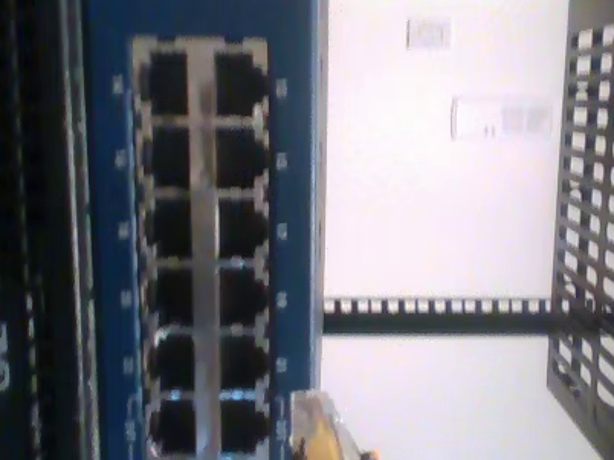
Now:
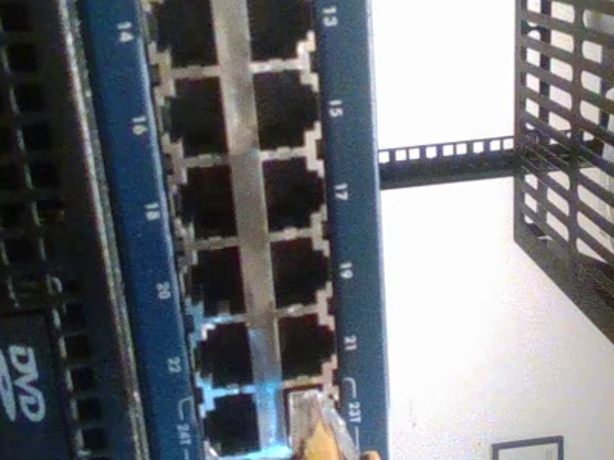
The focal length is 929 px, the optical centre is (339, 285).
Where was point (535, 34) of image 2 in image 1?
[576, 193]
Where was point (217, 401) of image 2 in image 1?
[162, 403]
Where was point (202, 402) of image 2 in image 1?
[149, 403]
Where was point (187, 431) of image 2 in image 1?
[132, 428]
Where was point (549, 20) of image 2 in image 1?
[590, 181]
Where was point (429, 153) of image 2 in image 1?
[487, 306]
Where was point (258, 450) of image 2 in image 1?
[194, 453]
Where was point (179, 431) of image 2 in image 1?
[126, 427]
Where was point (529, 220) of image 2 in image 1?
[562, 370]
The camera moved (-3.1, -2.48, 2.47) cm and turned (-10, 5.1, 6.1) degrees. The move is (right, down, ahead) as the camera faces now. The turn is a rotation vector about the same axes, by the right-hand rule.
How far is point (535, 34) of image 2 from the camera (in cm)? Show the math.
Same point in image 1: (576, 193)
Lens distortion: small
With the camera's turn undone = (576, 193) rotated by (10, -5.1, -6.1) degrees = (476, 7)
Disparity in x = 476 − 535 = -59 px
Pixels from centre = 476 − 339 = 137 px
Depth = (focal length × move right − pixels from centre × move ahead) ÷ disparity = (929 × (-3.1) − 137 × 2.47) ÷ (-59) = (-2879.9 − 338.39) ÷ (-59) = -3218.29 ÷ (-59) = 54.5 cm
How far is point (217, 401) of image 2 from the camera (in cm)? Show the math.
Same point in image 1: (162, 403)
Lens distortion: small
With the camera's turn undone = (162, 403) rotated by (10, -5.1, -6.1) degrees = (82, 264)
Disparity in y = 264 − 401 = -137 px
Pixels from centre = 264 − 285 = -21 px
Depth = (focal length × move down − pixels from centre × move ahead) ÷ disparity = (929 × (-2.48) − (-21) × 2.47) ÷ (-137) = (-2303.92 − (-51.87)) ÷ (-137) = -2252.05 ÷ (-137) = 16.4 cm
